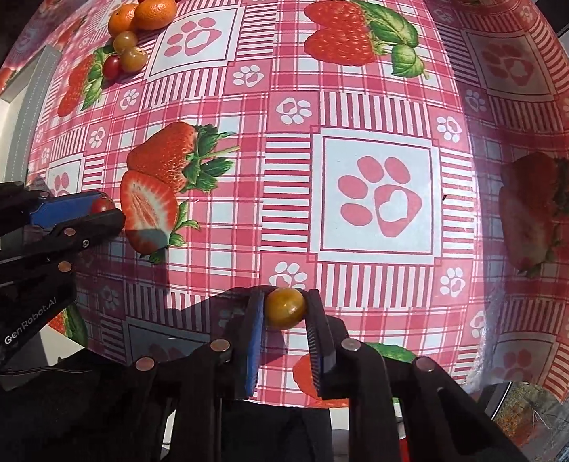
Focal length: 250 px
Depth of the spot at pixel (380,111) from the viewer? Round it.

About 0.13 meters.

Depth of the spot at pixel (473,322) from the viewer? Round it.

About 0.12 meters.

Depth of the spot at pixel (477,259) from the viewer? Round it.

About 0.12 meters.

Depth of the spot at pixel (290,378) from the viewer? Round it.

About 0.13 meters.

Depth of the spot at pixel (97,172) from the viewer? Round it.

About 0.15 meters.

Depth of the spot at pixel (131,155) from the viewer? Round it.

About 0.15 meters.

